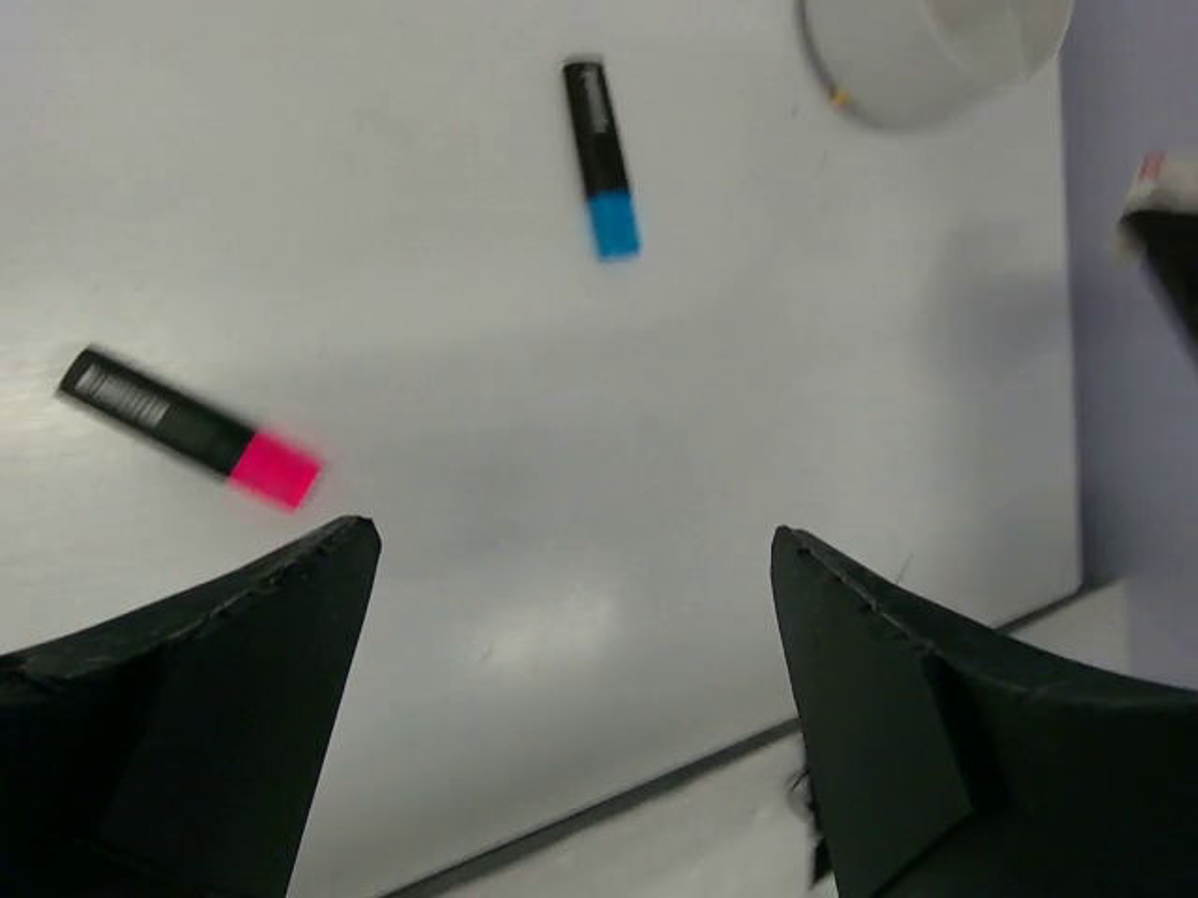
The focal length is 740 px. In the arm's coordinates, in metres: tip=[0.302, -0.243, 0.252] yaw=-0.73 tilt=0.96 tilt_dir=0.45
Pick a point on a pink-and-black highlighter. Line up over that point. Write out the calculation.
Pink-and-black highlighter: at (251, 457)
Where the gripper would land: (352, 479)
Gap right in the picture ~ -0.045 m
Gap up in the picture ~ 0.012 m
Picture right, in the arm's axes = (cos(yaw), sin(yaw)) = (cos(-0.73), sin(-0.73)) = (0.745, -0.667)
Picture up, in the arm's axes = (-sin(yaw), cos(yaw)) = (0.667, 0.745)
Move = gap right * picture right + gap up * picture up = -0.045 * (0.745, -0.667) + 0.012 * (0.667, 0.745) = (-0.026, 0.039) m
Goal = tip + move = (0.302, -0.243) + (-0.026, 0.039) = (0.276, -0.204) m
Length of the move = sqrt((-0.026)**2 + 0.039**2) = 0.047 m
Already lined up (within 0.02 m)? 0.047 >= 0.02, so no
